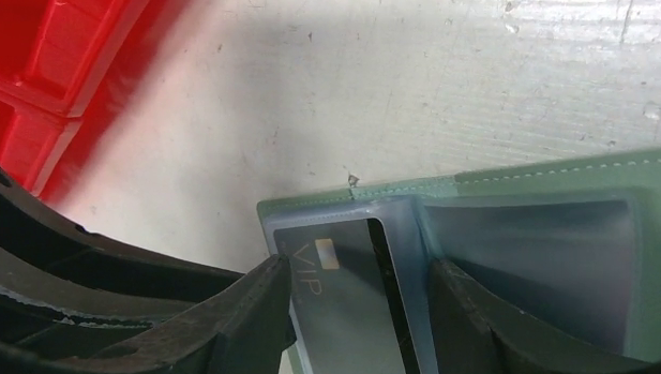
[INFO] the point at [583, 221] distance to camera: 113 mm
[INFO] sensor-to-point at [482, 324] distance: 86 mm
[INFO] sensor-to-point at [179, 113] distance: 238 mm
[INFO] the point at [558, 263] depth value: 119 mm
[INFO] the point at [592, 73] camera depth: 106 mm
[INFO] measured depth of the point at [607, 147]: 107 mm
